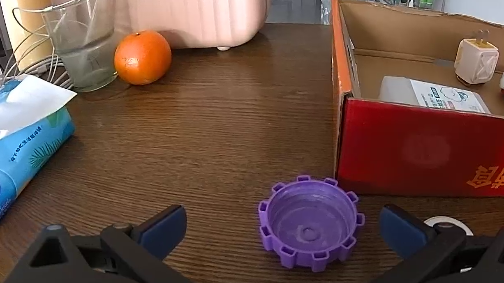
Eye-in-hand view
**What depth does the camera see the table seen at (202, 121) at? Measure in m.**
0.261 meters.

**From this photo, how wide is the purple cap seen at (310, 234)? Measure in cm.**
5.2 centimeters.

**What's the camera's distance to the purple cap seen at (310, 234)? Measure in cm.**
16.3 centimeters.

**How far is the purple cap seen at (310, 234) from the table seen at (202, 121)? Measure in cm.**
14.5 centimeters.

